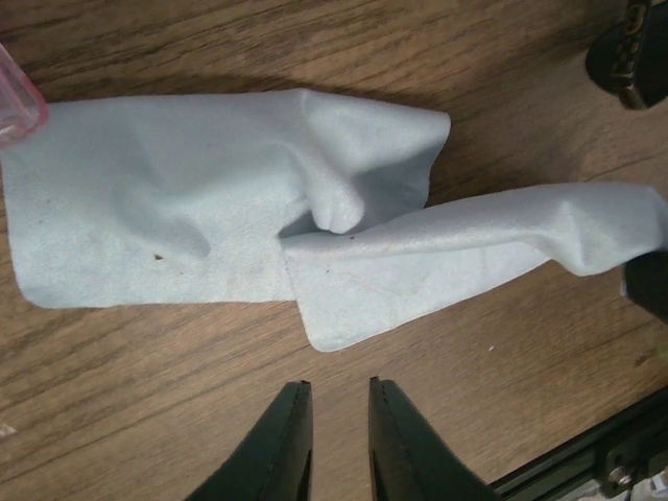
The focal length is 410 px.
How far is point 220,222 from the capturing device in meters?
0.143

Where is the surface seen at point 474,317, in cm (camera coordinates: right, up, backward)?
(6.9, -3.2, -20.6)

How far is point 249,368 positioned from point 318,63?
0.406ft

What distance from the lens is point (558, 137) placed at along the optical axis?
177 millimetres

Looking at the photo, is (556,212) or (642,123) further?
(642,123)

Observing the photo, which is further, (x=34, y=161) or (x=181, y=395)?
(x=181, y=395)

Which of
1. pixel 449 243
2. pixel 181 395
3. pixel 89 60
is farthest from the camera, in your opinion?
pixel 181 395

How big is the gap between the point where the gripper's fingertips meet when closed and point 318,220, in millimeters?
69

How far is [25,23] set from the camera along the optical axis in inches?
4.23

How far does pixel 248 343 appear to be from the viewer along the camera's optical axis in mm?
170

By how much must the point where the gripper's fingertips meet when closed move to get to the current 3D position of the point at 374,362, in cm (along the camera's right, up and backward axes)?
(1.7, -1.8, -10.2)

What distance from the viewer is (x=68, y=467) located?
0.548 ft

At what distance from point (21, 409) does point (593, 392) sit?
0.316m

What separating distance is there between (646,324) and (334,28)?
26.3 cm

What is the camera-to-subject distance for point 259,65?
0.423ft

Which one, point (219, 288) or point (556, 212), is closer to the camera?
point (556, 212)

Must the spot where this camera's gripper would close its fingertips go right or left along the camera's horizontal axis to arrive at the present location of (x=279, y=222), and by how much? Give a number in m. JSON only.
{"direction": "left", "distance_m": 0.022}

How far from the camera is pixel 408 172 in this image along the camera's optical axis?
0.526 ft

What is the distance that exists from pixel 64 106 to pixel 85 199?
0.090ft

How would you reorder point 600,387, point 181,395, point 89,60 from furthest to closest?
point 600,387 > point 181,395 > point 89,60

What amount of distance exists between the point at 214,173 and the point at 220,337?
0.222ft

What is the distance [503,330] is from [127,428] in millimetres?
185

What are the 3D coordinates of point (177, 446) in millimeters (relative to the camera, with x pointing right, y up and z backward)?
(-71, -85, -180)

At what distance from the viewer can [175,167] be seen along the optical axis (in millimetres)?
129

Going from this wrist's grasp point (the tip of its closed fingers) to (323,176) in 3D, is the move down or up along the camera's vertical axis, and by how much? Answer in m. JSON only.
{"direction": "up", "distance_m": 0.060}

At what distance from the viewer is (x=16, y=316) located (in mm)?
137

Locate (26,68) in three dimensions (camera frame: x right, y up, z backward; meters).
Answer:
(-0.085, 0.051, -0.111)
